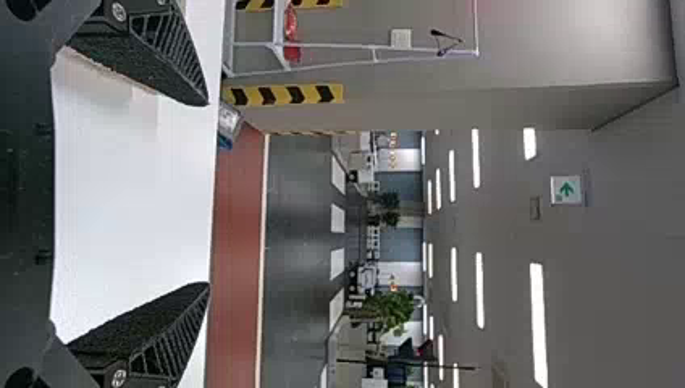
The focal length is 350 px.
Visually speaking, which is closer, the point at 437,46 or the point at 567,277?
the point at 437,46

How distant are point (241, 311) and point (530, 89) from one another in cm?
253.7

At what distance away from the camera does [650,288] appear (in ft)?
7.10

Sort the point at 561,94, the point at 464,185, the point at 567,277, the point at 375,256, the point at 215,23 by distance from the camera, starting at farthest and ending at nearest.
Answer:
the point at 375,256
the point at 464,185
the point at 567,277
the point at 561,94
the point at 215,23

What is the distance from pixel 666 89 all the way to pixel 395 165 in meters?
10.30

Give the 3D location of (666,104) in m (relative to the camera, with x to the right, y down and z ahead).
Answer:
(1.855, -0.514, 2.027)

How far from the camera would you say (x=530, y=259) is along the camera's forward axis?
400.0cm

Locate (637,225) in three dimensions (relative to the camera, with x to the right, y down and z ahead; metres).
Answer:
(1.888, 0.215, 2.265)

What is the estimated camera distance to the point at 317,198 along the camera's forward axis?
5541 millimetres

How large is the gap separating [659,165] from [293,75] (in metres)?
2.29

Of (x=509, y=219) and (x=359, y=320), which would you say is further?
(x=359, y=320)

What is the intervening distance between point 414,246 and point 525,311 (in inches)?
327.91

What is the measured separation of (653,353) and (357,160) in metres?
7.12

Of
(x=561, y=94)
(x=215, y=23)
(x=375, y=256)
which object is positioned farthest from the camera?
(x=375, y=256)

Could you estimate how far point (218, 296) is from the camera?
2371mm

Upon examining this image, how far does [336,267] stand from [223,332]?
16.822 feet

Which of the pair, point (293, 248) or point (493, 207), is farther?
point (493, 207)

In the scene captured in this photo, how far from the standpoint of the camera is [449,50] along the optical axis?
188.9 cm

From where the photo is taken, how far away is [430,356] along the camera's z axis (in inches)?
248.01

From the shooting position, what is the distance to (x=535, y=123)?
264.6cm

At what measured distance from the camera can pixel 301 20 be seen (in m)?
2.28

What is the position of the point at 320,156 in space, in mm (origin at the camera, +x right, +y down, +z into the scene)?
(-453, -610, 5870)

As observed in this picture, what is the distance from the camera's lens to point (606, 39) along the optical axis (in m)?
2.02
